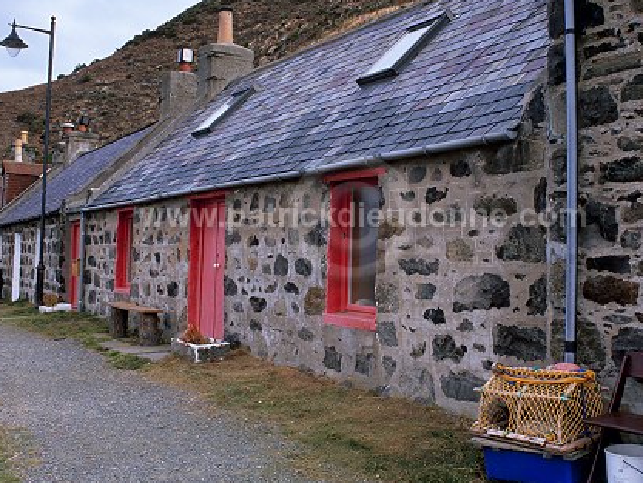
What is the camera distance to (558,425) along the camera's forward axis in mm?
4453

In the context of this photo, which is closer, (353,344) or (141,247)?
(353,344)

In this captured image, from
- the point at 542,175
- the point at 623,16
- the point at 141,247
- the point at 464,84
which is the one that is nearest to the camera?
the point at 623,16

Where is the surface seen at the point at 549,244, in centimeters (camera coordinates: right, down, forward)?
(171, 2, 520)

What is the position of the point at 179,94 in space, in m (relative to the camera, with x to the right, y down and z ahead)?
(-3.46, -3.59, 17.41)

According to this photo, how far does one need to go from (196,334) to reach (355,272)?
3.03 m

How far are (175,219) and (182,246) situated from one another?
1.73ft

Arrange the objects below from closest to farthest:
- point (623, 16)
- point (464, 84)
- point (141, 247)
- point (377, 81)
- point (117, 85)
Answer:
point (623, 16) < point (464, 84) < point (377, 81) < point (141, 247) < point (117, 85)

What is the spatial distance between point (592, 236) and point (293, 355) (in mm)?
4633

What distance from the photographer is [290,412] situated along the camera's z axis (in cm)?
686

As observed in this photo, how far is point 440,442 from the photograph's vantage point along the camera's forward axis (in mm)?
5588

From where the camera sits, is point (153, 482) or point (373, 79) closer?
point (153, 482)

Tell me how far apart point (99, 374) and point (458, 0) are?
285 inches

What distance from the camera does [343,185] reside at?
8063 mm

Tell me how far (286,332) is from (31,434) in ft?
10.9

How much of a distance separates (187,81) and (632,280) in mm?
14520

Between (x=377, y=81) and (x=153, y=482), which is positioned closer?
(x=153, y=482)

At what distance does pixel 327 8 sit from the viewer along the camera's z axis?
163 ft

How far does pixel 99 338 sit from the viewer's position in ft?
40.8

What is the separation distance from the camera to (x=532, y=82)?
20.0ft

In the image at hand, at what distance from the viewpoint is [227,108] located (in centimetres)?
1386

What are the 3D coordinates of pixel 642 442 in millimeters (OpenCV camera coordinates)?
(2120, 1327, 4579)

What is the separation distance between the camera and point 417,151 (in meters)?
6.63
